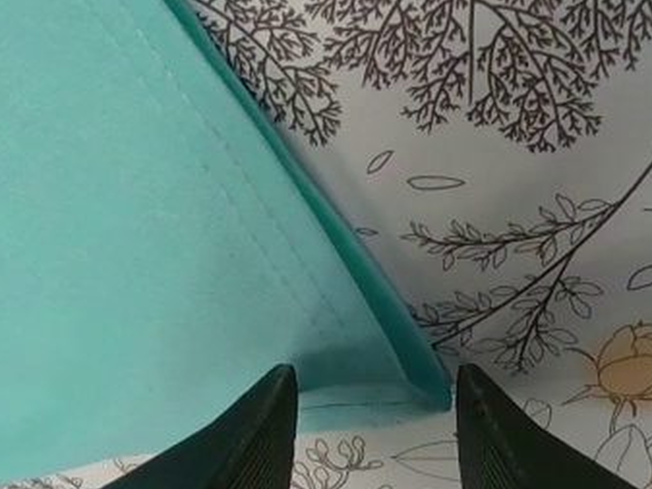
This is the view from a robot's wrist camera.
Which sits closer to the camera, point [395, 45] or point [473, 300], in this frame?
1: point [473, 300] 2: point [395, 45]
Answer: 2: point [395, 45]
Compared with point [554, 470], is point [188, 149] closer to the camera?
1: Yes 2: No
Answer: 2: No
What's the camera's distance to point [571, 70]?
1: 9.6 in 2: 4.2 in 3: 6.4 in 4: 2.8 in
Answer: 2: 4.2 in
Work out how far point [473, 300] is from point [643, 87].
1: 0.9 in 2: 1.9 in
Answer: 2: 1.9 in
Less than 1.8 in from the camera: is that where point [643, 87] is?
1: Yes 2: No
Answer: 2: No
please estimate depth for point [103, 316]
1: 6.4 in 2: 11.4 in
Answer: 1: 6.4 in
